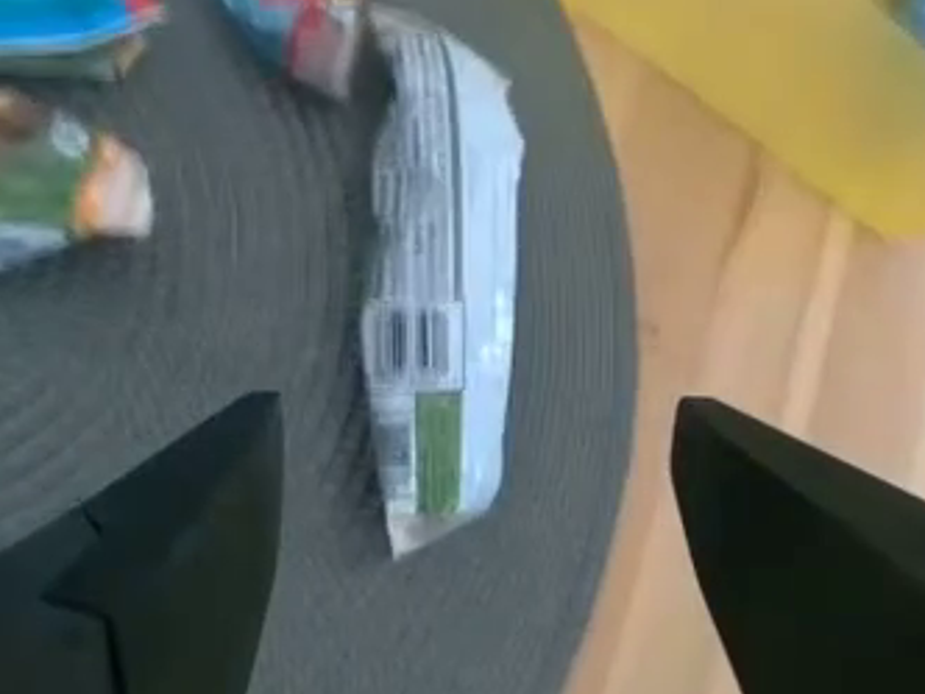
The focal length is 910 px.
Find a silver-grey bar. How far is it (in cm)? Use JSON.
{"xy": [436, 268], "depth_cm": 19.8}
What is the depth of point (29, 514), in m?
0.179
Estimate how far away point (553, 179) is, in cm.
25.1
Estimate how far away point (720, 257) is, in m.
0.274
